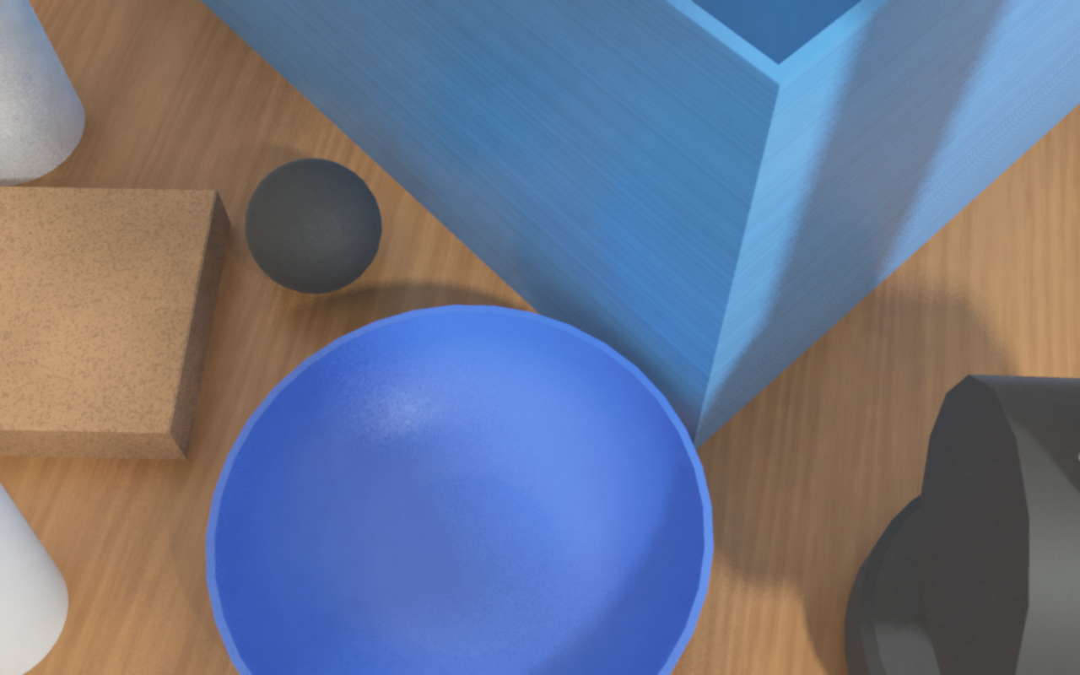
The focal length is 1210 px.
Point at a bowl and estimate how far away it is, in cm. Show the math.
Position in the image: (461, 508)
Endpoints: (215, 490), (707, 490)
Apparent span = 707 − 215 = 492 px
Physical span ≈ 17.4 cm
Distance = focal length × physical span / apparent span = 1210 × 17.4 / 492 = 42.8 cm
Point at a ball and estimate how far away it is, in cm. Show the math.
Position in the image: (313, 225)
Endpoints: (251, 195), (374, 256)
Apparent span = √((374 − 251)² + (256 − 195)²) = 137 px
Physical span ≈ 5.5 cm
Distance = focal length × physical span / apparent span = 1210 × 5.5 / 137 = 48.6 cm
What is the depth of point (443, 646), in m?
0.444
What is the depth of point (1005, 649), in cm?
31.0
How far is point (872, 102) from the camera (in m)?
0.353
